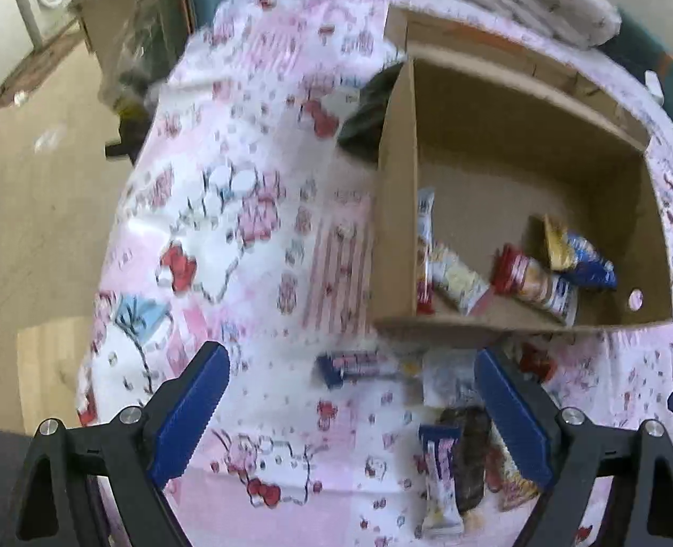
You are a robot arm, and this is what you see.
How much extra distance from the camera does the spot at (x=119, y=89) have compared with the spot at (x=582, y=205)? No need to be exact.
Answer: 16 cm
Is the spot at (x=545, y=245) nearer the camera than the spot at (x=260, y=492), or is it the reverse?
Answer: the spot at (x=260, y=492)
The spot at (x=474, y=96) is how far from the camera? No need to be exact.
Answer: 22 cm
Does the spot at (x=169, y=194) sit beyond the 70 cm mark from the camera? (Y/N)
Answer: N
Looking at this photo, what's the depth of the spot at (x=400, y=475)? No need to be exact.
Answer: 20 cm
Quick check: how far is the spot at (x=474, y=96) from the spot at (x=400, y=475)? No need to be exact.
Answer: 30 cm
Estimate, in the real 3D scene, the distance from the spot at (x=119, y=89) to the spot at (x=545, y=245). No need to be exact.
Answer: 75 cm
The spot at (x=582, y=205) from the spot at (x=169, y=194), distance? No need to be exact.
Answer: 45 cm
